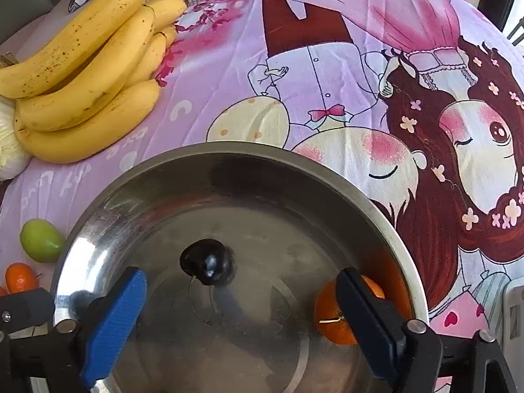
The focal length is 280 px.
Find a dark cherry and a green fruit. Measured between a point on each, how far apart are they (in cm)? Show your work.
Dark cherry: pixel (207, 261), depth ≈ 15.1 cm
Green fruit: pixel (43, 242), depth ≈ 18.6 cm
Gap in the image plane ≈ 14.6 cm
Depth gap = 18.6 - 15.1 = 3.5 cm
Straight-line distance = sqrt(gap in the image plane^2 + depth gap^2) = sqrt(14.6^2 + 3.5^2) = 15.0 cm
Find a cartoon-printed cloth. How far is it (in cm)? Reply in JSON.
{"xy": [379, 76], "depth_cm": 18.4}
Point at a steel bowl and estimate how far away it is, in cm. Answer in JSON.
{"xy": [237, 360], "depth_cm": 14.5}
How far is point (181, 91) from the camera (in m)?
0.234
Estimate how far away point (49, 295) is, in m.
0.120
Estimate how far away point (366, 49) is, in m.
0.198
